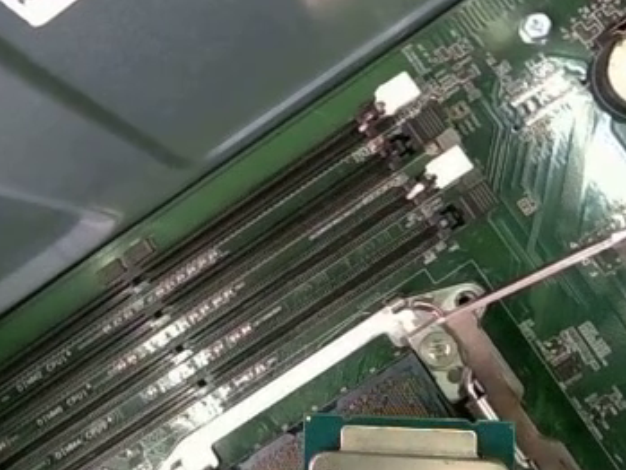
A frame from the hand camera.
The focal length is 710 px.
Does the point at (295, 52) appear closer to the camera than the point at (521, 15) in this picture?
Yes.
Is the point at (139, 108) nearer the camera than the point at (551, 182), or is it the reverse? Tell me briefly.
I'd say the point at (139, 108).
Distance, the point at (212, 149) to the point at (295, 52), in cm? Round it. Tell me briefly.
4 centimetres or so.
